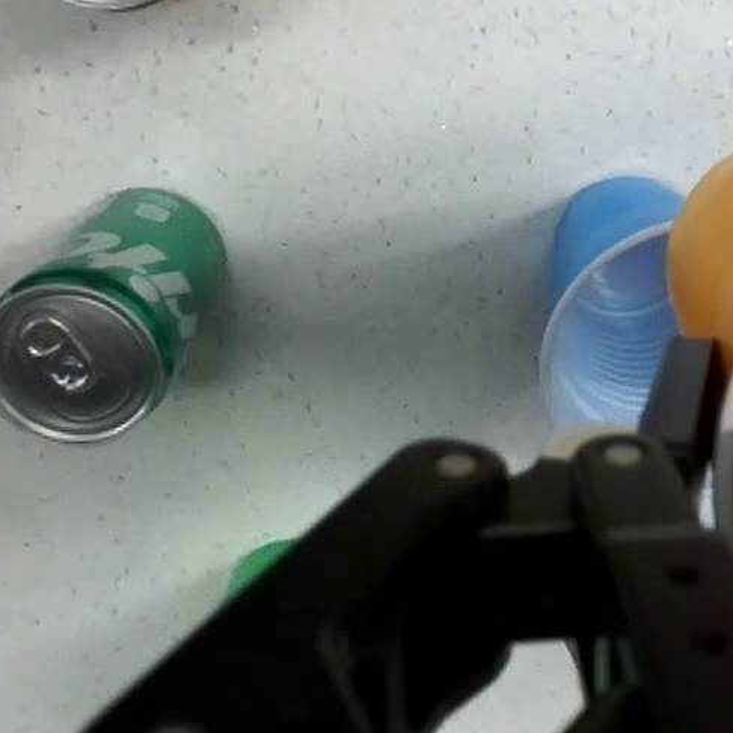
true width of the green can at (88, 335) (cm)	5.1
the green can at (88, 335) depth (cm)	33.0
